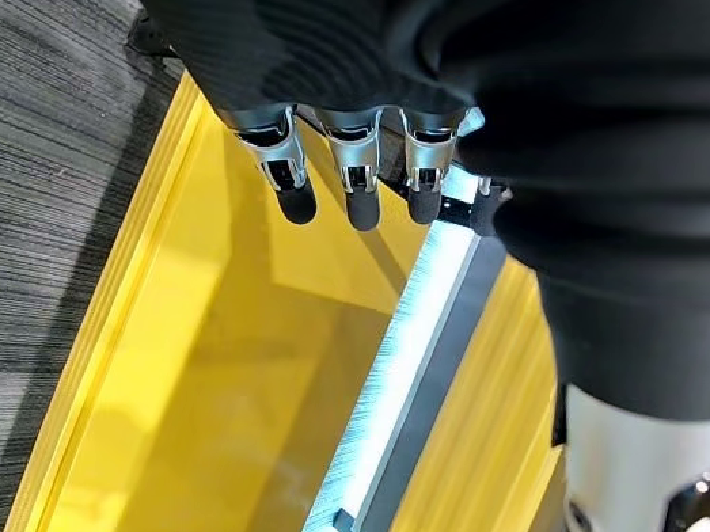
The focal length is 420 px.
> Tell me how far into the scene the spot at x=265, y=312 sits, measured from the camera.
The camera is 16.9 in from the spot at x=265, y=312.
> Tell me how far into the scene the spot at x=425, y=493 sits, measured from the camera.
The camera is 6.5 in from the spot at x=425, y=493.
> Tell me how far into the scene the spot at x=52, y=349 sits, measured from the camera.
The camera is 18.2 in from the spot at x=52, y=349.
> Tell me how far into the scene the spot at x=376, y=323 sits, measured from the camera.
The camera is 22.2 in from the spot at x=376, y=323.
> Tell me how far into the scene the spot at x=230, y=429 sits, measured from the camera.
The camera is 17.0 in from the spot at x=230, y=429.
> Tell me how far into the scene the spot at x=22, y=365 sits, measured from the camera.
The camera is 17.6 in from the spot at x=22, y=365.
